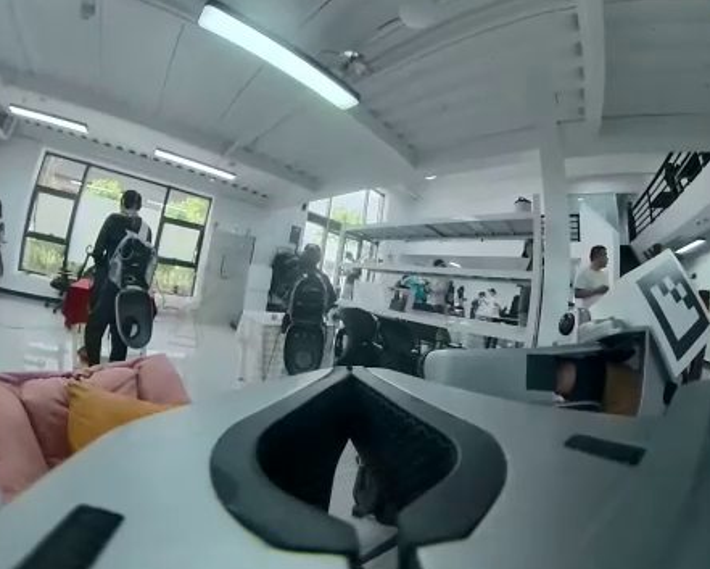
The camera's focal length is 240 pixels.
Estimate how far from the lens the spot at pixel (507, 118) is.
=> The image puts the spot at pixel (507, 118) at a depth of 5.7 feet.
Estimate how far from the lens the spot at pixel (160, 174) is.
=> The image puts the spot at pixel (160, 174) at a depth of 11.4 feet.
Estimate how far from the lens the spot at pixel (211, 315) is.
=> The image puts the spot at pixel (211, 315) at a depth of 14.3 feet.
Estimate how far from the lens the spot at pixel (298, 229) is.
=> The image puts the spot at pixel (298, 229) at a depth of 18.6 feet.
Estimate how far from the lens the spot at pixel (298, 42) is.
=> The image puts the spot at pixel (298, 42) at a depth of 4.0 feet.
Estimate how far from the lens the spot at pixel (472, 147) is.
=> The image puts the spot at pixel (472, 147) at a depth of 7.3 feet.
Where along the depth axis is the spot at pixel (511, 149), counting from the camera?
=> The spot at pixel (511, 149) has a depth from the camera of 6.4 feet.
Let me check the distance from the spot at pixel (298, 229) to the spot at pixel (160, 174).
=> The spot at pixel (298, 229) and the spot at pixel (160, 174) sit about 10.6 feet from each other.
